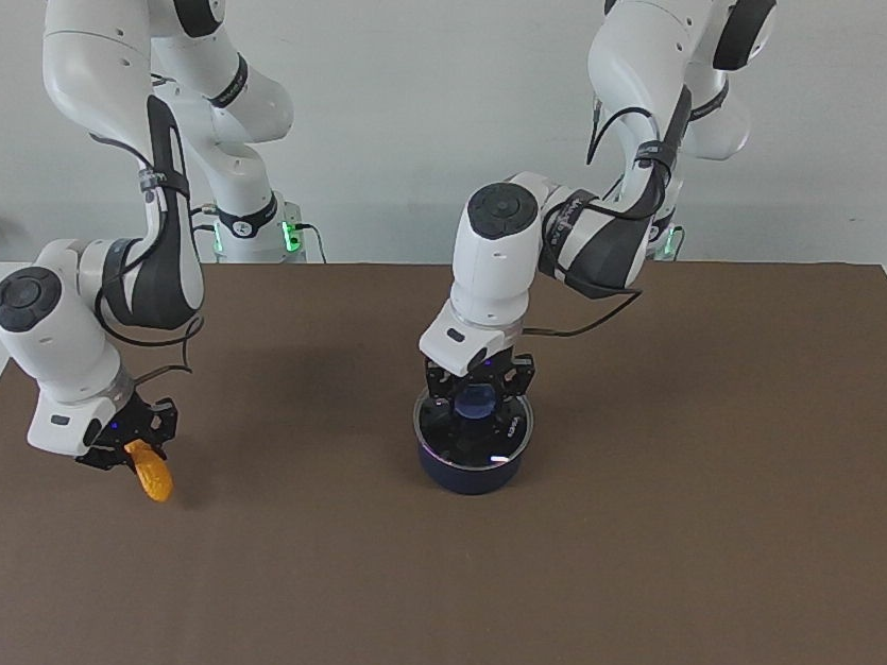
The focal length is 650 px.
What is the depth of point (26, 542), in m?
0.908
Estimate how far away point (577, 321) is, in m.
1.171
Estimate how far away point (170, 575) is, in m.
0.885
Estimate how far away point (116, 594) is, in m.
0.868
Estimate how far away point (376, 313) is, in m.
1.172
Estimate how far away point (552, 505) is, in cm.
95.5
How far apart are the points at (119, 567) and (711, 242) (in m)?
1.882
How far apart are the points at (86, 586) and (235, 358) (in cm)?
41.2
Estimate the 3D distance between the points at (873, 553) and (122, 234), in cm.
105.0
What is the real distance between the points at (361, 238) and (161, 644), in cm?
143.2
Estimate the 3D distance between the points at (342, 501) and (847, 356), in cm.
89.3
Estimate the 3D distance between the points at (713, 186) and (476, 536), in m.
1.457
